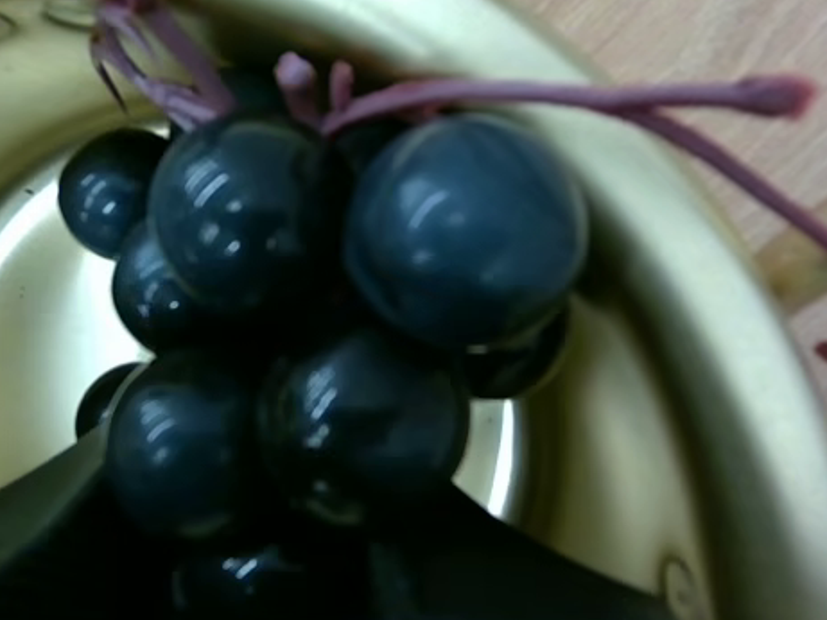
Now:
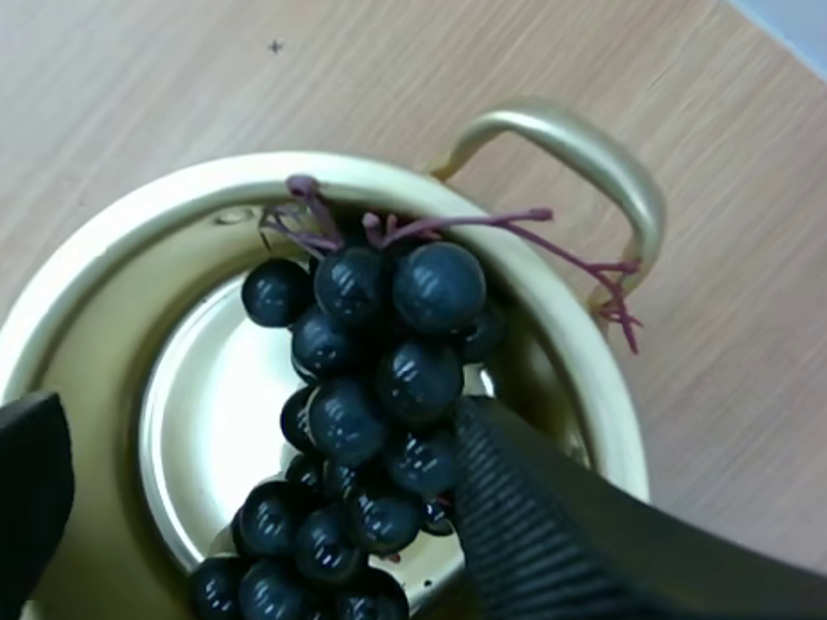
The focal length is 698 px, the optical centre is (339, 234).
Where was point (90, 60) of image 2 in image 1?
out of view
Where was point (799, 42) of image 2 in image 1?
out of view
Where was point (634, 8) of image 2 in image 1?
out of view
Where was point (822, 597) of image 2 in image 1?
on the gripper
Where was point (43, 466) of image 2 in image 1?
on the gripper
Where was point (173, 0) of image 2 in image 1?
out of view
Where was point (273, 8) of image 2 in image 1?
out of view
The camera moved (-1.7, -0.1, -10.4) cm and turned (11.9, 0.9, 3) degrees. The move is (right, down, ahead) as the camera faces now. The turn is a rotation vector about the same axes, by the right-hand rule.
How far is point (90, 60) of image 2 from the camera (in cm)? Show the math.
In image 1: out of view, so can't triangulate
Estimated depth ~ 26.0 cm
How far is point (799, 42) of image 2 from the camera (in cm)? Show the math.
In image 1: out of view, so can't triangulate
Estimated depth ~ 23.1 cm
